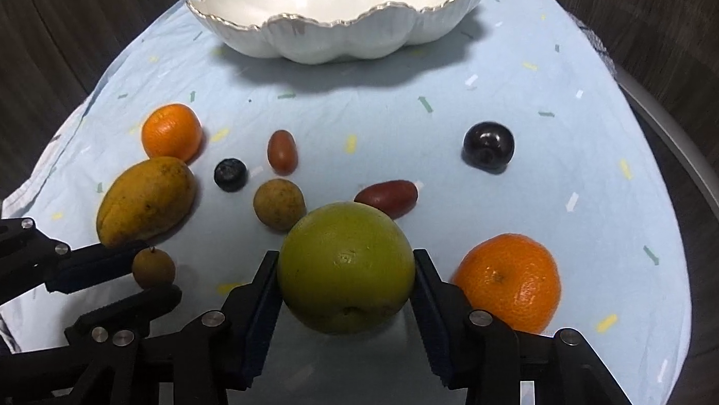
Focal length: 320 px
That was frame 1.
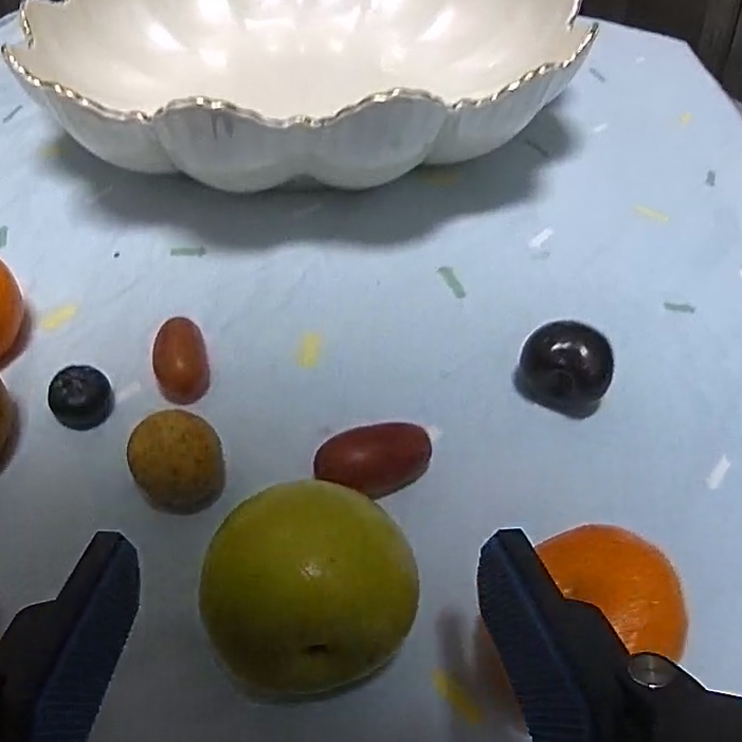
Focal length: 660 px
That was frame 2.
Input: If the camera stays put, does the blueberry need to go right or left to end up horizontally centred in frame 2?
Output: Right
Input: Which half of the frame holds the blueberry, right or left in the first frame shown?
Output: Left
